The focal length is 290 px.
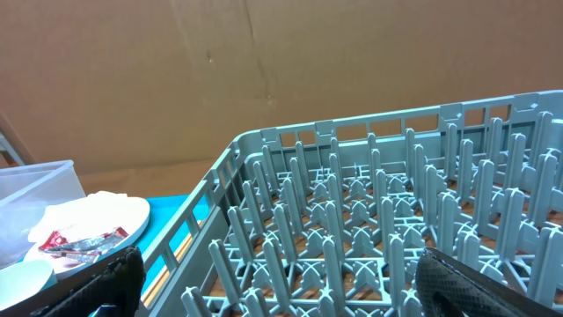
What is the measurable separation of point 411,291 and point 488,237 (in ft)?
0.430

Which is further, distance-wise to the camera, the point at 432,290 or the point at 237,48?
the point at 237,48

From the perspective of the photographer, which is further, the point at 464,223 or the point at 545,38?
the point at 545,38

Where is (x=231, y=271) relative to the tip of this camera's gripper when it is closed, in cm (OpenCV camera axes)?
(-4.6, 7.8, 18.6)

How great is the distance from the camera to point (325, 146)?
48.3 cm

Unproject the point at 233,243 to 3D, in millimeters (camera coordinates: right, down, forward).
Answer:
(-59, 111, 367)

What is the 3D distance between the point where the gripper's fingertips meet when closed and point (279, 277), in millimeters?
185

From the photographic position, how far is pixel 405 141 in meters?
0.431

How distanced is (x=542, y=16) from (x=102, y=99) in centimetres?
89.1

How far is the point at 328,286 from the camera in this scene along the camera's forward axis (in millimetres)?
285

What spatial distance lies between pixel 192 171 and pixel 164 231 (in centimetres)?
39.6

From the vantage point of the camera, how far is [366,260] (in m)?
0.307

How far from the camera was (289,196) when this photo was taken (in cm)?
34.4

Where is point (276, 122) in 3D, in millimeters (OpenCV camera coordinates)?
(-5, -75, 629)

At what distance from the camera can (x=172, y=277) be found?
0.919 ft

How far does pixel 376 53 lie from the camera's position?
528 millimetres

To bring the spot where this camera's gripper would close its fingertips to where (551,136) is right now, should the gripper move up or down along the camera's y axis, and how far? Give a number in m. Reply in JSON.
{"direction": "up", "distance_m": 0.064}

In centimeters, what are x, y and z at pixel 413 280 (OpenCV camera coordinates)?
(13.1, 12.0, 27.6)

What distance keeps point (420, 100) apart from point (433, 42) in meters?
0.105

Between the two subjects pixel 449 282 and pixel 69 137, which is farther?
pixel 69 137

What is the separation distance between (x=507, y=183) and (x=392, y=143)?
154 mm

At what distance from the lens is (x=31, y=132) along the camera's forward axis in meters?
0.798

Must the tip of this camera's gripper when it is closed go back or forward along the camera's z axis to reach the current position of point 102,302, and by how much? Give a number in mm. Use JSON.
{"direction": "back", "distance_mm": 20}

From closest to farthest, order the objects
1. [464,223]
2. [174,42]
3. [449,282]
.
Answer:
1. [449,282]
2. [464,223]
3. [174,42]

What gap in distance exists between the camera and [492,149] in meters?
0.407

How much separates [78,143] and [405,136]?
0.820m

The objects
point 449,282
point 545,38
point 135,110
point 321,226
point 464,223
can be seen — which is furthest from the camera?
point 135,110
